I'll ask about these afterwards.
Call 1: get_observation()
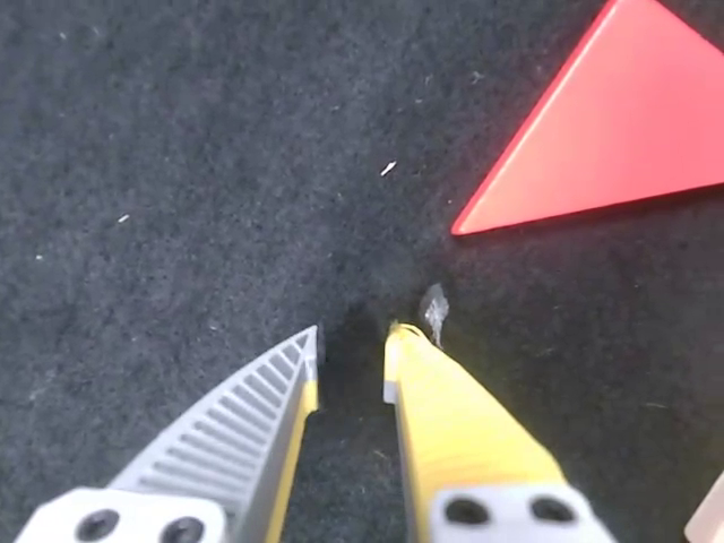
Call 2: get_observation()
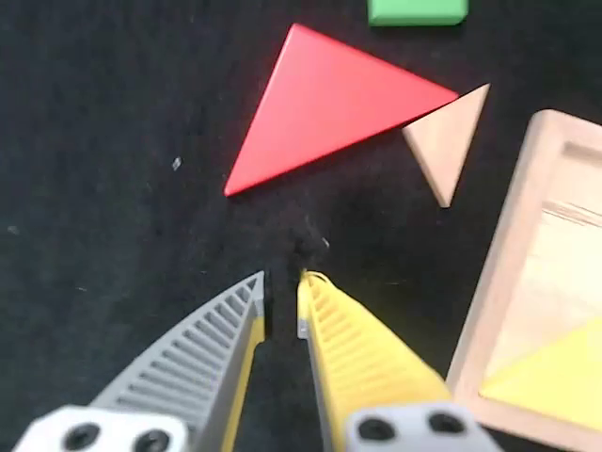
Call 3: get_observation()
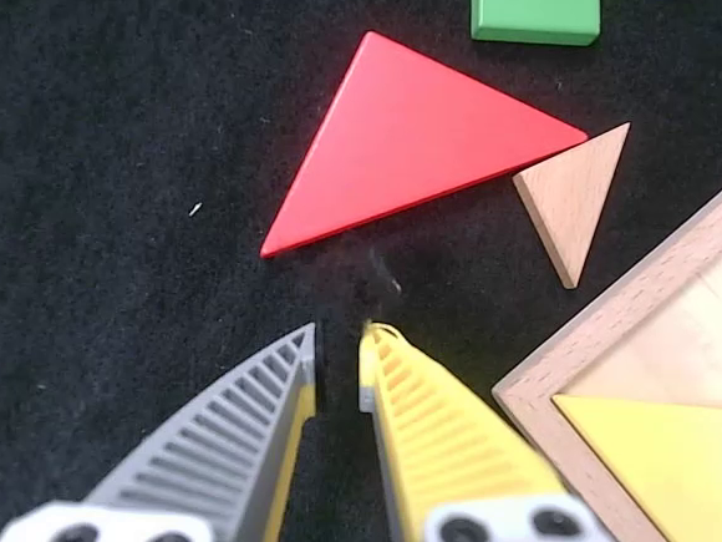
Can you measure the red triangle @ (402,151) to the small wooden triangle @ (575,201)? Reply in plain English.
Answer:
A string stretched from the red triangle @ (402,151) to the small wooden triangle @ (575,201) would measure 0.048 m.
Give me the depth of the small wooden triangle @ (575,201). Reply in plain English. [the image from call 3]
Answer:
The small wooden triangle @ (575,201) has a depth from the camera of 0.152 m.
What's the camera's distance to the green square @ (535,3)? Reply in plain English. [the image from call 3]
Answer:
The camera is separated from the green square @ (535,3) by 0.155 m.
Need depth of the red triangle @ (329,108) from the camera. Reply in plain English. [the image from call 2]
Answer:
The red triangle @ (329,108) sits 0.155 m from the camera.
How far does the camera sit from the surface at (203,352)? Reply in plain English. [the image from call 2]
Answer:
Relative to the camera, the surface at (203,352) sits at a depth of 0.095 m.
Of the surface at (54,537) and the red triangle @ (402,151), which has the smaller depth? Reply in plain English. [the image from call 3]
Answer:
From the camera's viewpoint, the closer of the surface at (54,537) and the red triangle @ (402,151) is the surface at (54,537).
